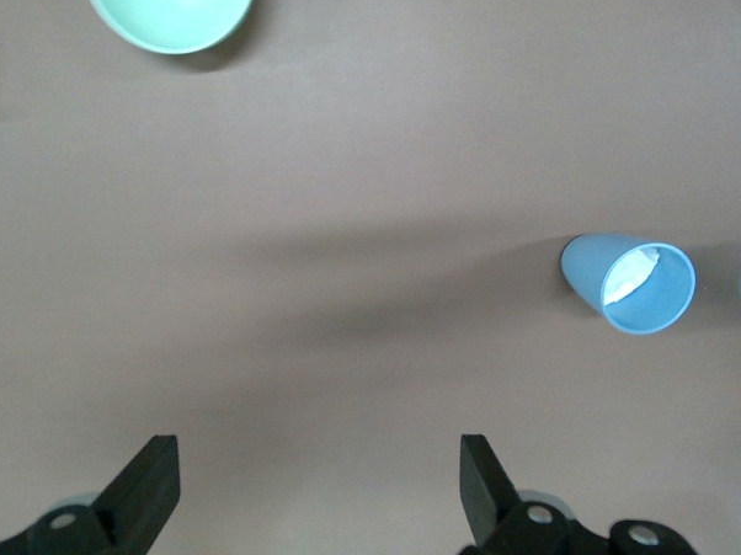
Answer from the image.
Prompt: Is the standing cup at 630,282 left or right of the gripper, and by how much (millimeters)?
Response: My estimate is 281 mm right.

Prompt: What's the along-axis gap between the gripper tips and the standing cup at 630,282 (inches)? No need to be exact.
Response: Roughly 12 in ahead of the tips.

